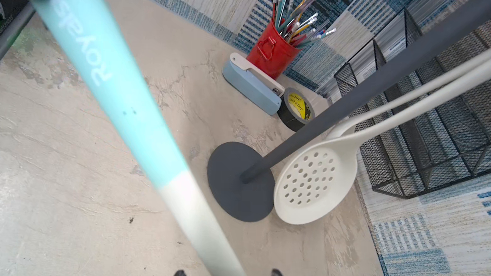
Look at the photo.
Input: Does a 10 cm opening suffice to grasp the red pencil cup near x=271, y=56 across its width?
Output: Yes.
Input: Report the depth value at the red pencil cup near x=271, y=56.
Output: 45.6 cm.
